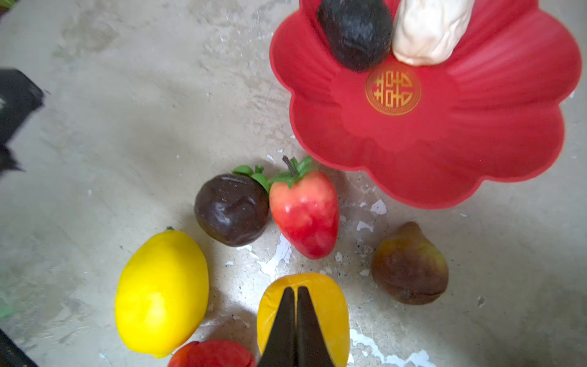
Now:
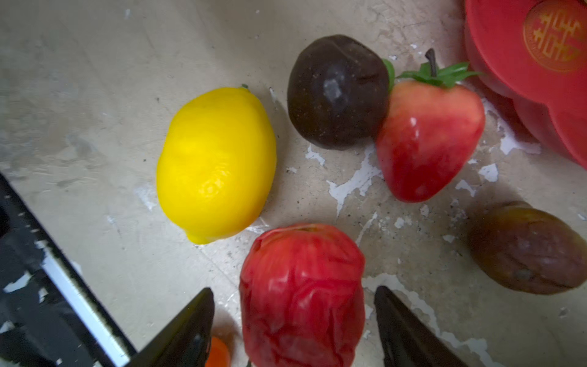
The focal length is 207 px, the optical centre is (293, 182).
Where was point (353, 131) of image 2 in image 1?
[245, 235]
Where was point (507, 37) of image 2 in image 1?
[357, 105]
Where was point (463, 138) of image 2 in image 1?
[318, 212]
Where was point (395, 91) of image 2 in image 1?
[270, 192]
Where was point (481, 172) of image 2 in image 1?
[372, 209]
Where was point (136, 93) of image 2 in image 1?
[105, 248]
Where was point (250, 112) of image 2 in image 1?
[169, 252]
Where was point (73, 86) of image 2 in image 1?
[61, 260]
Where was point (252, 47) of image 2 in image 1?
[179, 183]
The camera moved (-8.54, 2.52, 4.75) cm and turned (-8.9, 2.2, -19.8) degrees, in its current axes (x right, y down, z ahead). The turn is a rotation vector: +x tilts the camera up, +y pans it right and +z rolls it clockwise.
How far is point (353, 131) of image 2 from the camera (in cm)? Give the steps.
Match in image 1: (245, 235)
Lens distortion: small
With the camera's turn undone = (245, 235) rotated by (8.9, -2.2, 19.8) degrees = (228, 182)
Parallax in x = 228 - 353 = -125 px
Pixels from centre = 228 - 293 = -65 px
Depth = (focal length · move right - pixels from centre · move ahead) / parallax = (207 · (-8.54) - (-65) · 4.75) / (-125) = (-1767.78 - (-308.75)) / (-125) = -1459.03 / (-125) = 11.7 cm
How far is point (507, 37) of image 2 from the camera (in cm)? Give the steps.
Match in image 1: (357, 105)
Lens distortion: small, but non-square pixels can throw off triangulation
Depth ≈ 16.9 cm
